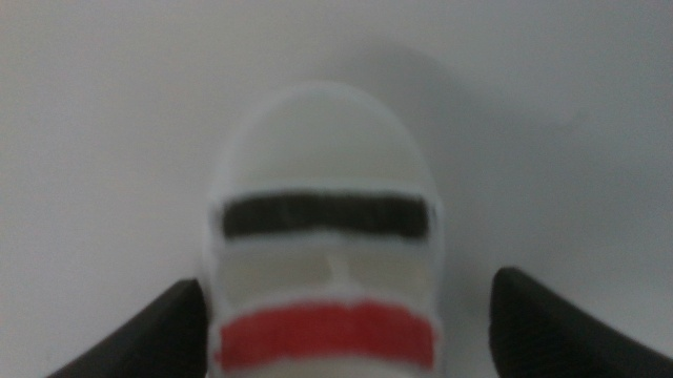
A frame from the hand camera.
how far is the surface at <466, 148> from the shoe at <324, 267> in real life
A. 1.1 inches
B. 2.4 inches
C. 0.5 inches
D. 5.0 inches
B
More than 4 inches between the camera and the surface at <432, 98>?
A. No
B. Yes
B
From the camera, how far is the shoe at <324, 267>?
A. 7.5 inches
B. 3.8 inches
B
